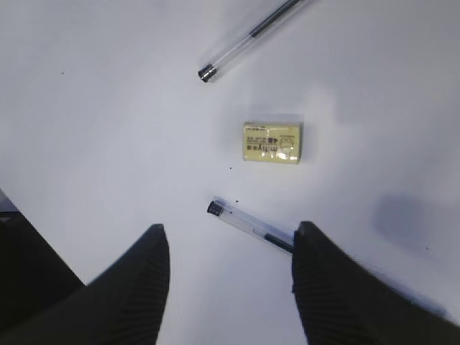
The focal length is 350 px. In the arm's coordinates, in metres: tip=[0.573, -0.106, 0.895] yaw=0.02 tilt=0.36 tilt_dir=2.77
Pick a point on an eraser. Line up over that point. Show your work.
Eraser: pixel (272, 141)
Where the gripper would land: (274, 163)
Gap right in the image ≈ -0.002 m
Gap up in the image ≈ 0.012 m
Image right, in the arm's axes = (cos(yaw), sin(yaw)) = (cos(0.02), sin(0.02)) = (1.000, 0.020)
Image up, in the arm's axes = (-sin(yaw), cos(yaw)) = (-0.020, 1.000)
Move = gap right * image right + gap up * image up = -0.002 * (1.000, 0.020) + 0.012 * (-0.020, 1.000) = (-0.002, 0.012) m
Target = tip + move = (0.573, -0.106) + (-0.002, 0.012) = (0.571, -0.094) m
Length of the move = sqrt((-0.002)^2 + 0.012^2) = 0.012 m
Lined up to begin with (within 0.02 m)? 0.012 < 0.02, so yes
